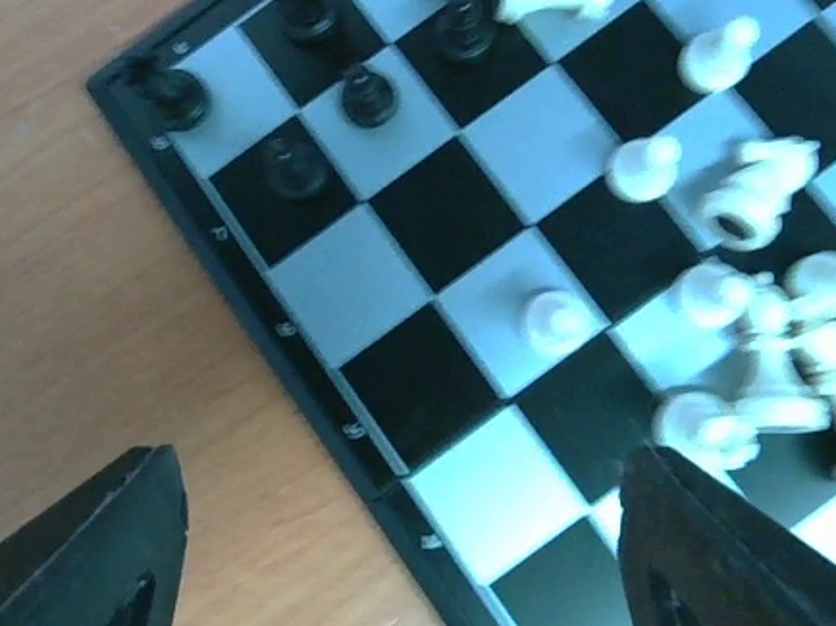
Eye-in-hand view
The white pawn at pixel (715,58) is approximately 0.8 inches in width.
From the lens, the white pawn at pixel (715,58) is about 7.5 inches away.
